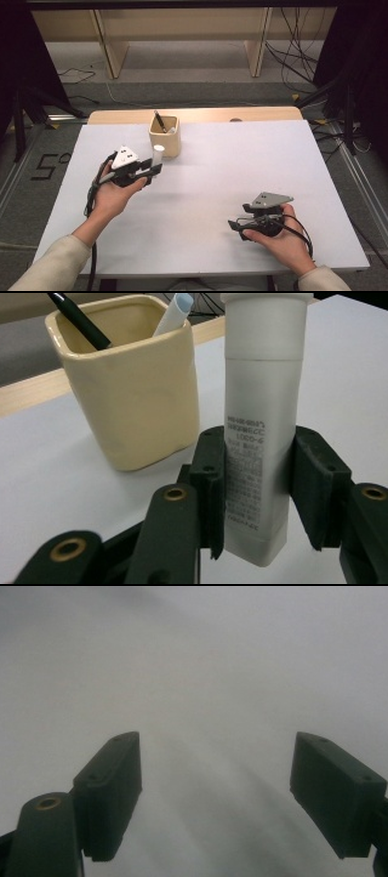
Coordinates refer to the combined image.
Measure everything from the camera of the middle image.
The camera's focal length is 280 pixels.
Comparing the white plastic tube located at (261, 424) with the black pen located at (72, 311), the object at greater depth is the black pen.
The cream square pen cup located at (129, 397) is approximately 82 millimeters in width.
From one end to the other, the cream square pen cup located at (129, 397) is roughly 129 millimeters.
